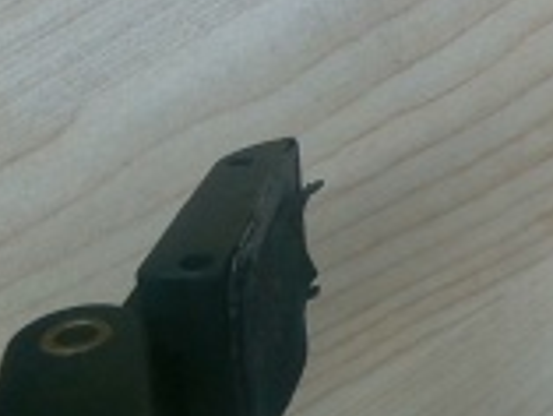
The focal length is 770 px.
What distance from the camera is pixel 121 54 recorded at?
182 mm

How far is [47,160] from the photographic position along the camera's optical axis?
0.183 meters

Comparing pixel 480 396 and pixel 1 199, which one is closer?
pixel 480 396

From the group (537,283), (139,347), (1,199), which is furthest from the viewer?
(1,199)

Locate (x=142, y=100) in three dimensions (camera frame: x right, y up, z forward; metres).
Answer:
(-0.029, 0.024, 0.181)

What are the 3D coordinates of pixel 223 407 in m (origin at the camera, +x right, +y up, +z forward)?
(-0.005, -0.021, 0.083)

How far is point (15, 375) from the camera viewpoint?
0.075 metres

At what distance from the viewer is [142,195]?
17.9cm

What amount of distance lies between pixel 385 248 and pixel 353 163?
0.066 ft

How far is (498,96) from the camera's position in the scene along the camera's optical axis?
0.547 feet

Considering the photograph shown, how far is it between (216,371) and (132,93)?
4.36 inches

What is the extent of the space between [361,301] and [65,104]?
80 millimetres

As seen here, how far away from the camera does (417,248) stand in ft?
0.550

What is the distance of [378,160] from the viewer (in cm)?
17.1

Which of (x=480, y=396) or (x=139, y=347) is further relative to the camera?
(x=480, y=396)

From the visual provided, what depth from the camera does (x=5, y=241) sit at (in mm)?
183

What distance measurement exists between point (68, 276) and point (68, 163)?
2.5 cm

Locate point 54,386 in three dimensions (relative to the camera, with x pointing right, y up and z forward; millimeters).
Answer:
(-19, -16, 72)

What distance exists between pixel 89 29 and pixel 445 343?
0.107m

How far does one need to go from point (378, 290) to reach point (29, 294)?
7.7 centimetres

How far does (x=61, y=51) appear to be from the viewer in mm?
184

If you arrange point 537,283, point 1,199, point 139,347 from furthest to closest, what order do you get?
point 1,199 → point 537,283 → point 139,347
